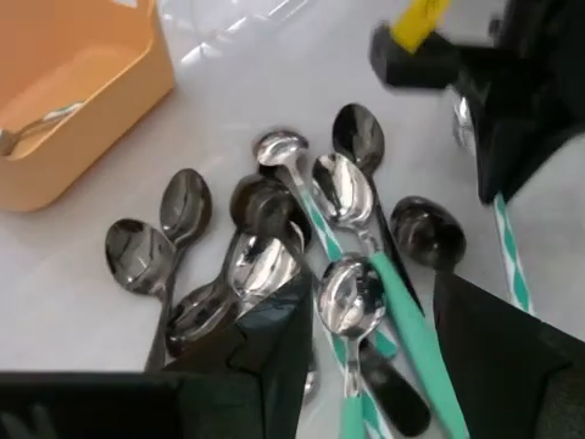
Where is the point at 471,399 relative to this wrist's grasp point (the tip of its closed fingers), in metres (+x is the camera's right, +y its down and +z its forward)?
(0.016, 0.017, -0.031)

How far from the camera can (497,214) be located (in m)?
0.238

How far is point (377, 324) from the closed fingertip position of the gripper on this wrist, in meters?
0.119

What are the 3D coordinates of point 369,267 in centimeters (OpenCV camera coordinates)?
(4.7, 2.9, 23.7)

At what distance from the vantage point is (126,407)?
3.8 centimetres

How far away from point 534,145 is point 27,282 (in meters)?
0.334

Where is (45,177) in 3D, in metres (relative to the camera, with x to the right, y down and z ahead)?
(-0.173, -0.030, 0.294)

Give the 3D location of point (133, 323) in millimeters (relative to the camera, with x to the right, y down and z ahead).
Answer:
(-99, 65, 256)

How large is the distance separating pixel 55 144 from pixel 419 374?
279mm

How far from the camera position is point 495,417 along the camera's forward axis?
2.67 inches

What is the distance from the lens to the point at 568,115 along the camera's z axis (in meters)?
0.181

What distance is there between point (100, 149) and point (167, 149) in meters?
0.050

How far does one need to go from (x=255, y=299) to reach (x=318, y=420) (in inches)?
3.01

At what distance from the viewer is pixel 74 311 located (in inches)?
10.49

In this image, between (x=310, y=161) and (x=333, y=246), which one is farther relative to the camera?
(x=310, y=161)

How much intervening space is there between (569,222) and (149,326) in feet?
0.918

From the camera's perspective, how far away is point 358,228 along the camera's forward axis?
26.6 cm

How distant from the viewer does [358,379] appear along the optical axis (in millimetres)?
209

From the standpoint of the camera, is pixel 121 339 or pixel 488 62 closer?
pixel 488 62

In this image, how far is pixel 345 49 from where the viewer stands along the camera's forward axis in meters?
0.372

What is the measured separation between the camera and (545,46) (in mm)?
168

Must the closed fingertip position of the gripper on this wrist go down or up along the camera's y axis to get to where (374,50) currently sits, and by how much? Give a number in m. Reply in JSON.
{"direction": "up", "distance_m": 0.100}

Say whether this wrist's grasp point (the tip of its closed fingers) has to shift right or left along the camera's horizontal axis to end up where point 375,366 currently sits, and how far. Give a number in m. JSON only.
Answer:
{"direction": "right", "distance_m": 0.024}

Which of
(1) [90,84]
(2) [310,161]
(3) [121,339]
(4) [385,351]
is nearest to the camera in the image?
(4) [385,351]

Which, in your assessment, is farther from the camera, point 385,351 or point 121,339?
point 121,339

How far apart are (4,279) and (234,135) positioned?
191 millimetres

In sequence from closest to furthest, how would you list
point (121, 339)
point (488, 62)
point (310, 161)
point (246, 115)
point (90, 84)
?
point (488, 62) < point (121, 339) < point (310, 161) < point (246, 115) < point (90, 84)
